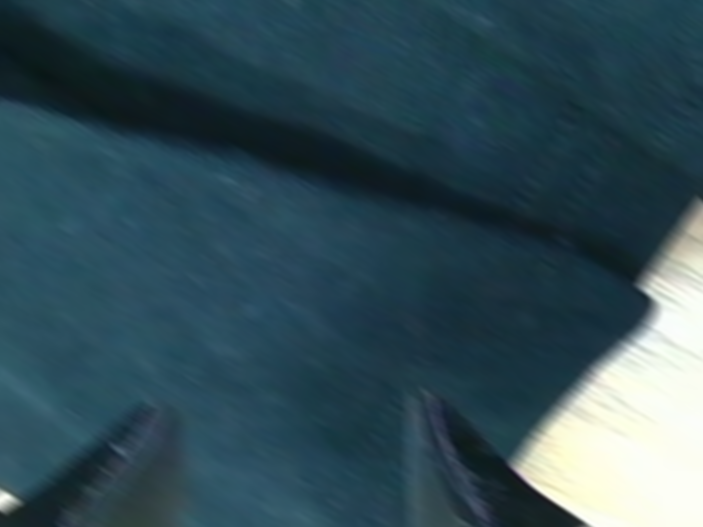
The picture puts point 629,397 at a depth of 17 centimetres.
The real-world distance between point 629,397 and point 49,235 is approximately 10 centimetres.
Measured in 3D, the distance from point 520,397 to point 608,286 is 3 centimetres.
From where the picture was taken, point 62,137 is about 17 centimetres away.
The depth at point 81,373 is 20 centimetres.
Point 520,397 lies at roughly 17 centimetres from the camera.
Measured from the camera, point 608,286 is 15 centimetres away.
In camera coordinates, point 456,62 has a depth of 14 centimetres.
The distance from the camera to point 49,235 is 18 centimetres.
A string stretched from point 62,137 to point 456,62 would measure 7 centimetres.
